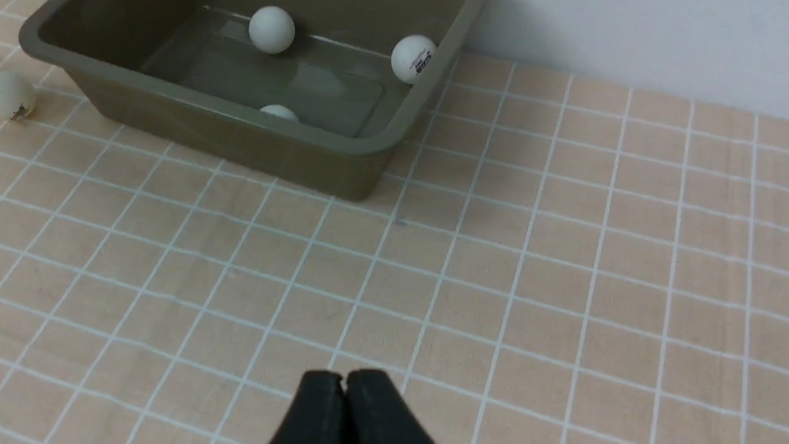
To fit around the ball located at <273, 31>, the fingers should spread 4.0 cm.
